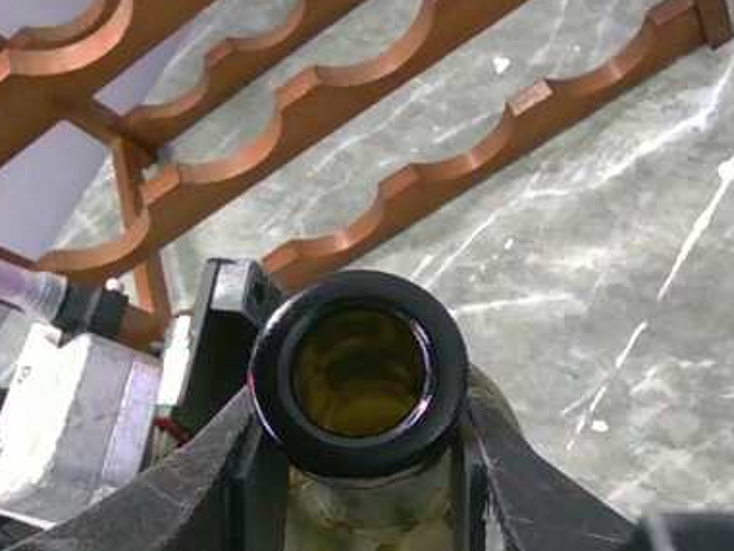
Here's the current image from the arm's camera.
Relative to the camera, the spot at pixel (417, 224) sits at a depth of 22 in.
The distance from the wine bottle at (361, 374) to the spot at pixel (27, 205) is 27 in.
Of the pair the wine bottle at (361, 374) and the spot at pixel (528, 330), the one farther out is the spot at pixel (528, 330).
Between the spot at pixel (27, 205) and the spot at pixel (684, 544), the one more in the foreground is the spot at pixel (684, 544).
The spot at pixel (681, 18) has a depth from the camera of 19 in.
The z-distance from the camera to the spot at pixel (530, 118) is 20 in.
